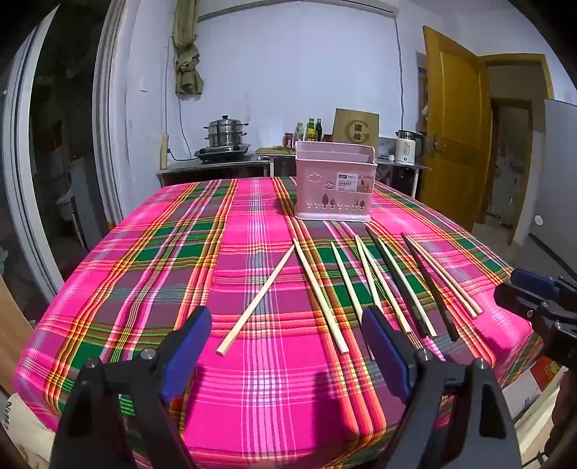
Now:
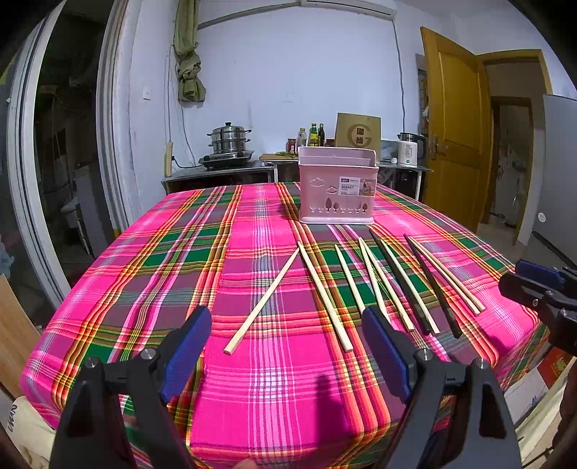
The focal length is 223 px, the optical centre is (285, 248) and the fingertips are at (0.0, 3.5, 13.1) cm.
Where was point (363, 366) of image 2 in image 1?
[359, 369]
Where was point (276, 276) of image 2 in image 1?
[271, 274]
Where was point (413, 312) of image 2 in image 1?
[410, 314]
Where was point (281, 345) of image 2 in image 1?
[275, 346]
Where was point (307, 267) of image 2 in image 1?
[302, 265]
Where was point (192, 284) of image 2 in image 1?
[185, 280]
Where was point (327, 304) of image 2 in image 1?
[322, 304]
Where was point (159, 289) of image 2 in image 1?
[151, 285]
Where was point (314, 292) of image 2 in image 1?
[309, 291]
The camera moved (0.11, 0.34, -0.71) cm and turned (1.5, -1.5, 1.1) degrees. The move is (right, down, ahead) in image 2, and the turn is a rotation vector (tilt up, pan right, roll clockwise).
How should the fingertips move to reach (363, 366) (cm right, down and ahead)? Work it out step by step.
In image 1: (359, 369)
Lens distortion: too large to triangulate
Estimated depth ≈ 15.0 cm
Right of the camera ≈ 6.2 cm
Down from the camera ≈ 9.3 cm
From the fingertips = (right, down, depth) - fingertips = (6.2, 9.3, 15.0) - (0.0, 3.5, 13.1) = (6.2, 5.8, 1.9) cm
Would closing now pinch that exact spot? no
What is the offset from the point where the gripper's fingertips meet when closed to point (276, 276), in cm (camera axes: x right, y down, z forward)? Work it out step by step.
In image 1: (271, 274)
Lens distortion: small
Corrected for the turn = (271, 274) rotated by (-1.5, 1.5, -1.1) degrees = (277, 280)
Disparity in y = 280 - 276 = 4 px, too small to triangulate
Estimated depth ≈ 25.9 cm
Right of the camera = (x - centre x) * depth / focal length = (276 - 285) * 25.9 / 223 = -1.0 cm
Down from the camera = (y - centre y) * depth / focal length = (276 - 248) * 25.9 / 223 = 3.3 cm
From the fingertips = (right, down, depth) - fingertips = (-1.0, 3.3, 25.9) - (0.0, 3.5, 13.1) = (-1.0, -0.2, 12.8) cm
Would closing now pinch that exact spot? no
